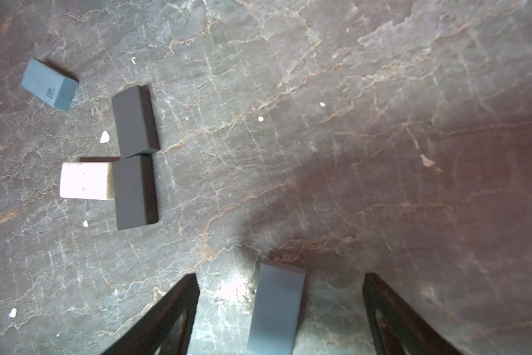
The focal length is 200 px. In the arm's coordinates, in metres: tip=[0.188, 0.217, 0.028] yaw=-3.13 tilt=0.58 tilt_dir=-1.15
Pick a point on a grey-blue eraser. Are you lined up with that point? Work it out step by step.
Grey-blue eraser: pixel (280, 277)
Where the gripper would land: (287, 277)
Offset right in the picture ≈ -0.003 m
Offset up in the picture ≈ -0.001 m
Picture right, in the arm's axes = (cos(yaw), sin(yaw)) = (cos(-3.13), sin(-3.13)) = (-1.000, -0.012)
Picture up, in the arm's axes = (-sin(yaw), cos(yaw)) = (0.012, -1.000)
Move = offset right × picture right + offset up × picture up = -0.003 × (-1.000, -0.012) + (-0.001) × (0.012, -1.000) = (0.003, 0.001) m
Target = tip + move = (0.188, 0.217) + (0.003, 0.001) = (0.191, 0.218) m
Length of the move = √(0.003² + 0.001²) = 0.003 m
Lined up (within 0.02 m)? 0.003 < 0.02, so yes
